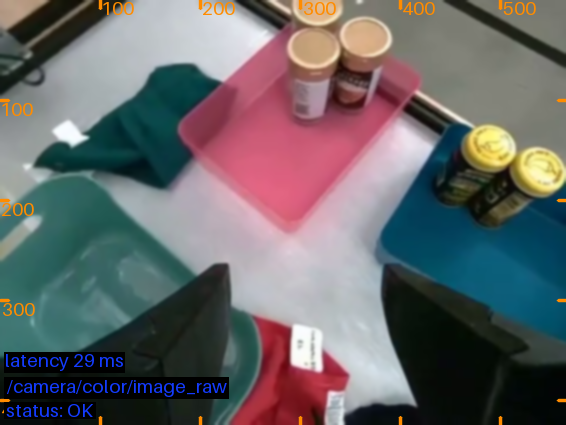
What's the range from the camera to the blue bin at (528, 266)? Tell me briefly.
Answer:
Somewhere near 45.6 centimeters.
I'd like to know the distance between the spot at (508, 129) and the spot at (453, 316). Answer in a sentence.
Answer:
My estimate is 172.7 centimeters.
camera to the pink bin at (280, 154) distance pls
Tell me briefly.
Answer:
Close to 51.1 centimeters.
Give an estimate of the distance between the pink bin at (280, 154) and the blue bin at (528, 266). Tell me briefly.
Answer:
Just about 33.2 centimeters.
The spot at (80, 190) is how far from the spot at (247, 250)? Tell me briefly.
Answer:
About 19.3 centimeters, straight-line.
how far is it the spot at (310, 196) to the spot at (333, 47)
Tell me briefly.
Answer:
Estimated: 17.5 centimeters.
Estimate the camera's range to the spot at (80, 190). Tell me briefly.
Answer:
38.0 centimeters, roughly.
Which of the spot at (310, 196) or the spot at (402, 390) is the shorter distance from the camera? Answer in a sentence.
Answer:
It's the spot at (402, 390).
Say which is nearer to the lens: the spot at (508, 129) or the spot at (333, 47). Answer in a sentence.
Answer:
I'd say the spot at (333, 47).
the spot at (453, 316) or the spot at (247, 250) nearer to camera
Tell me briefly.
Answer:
The spot at (453, 316), I think.
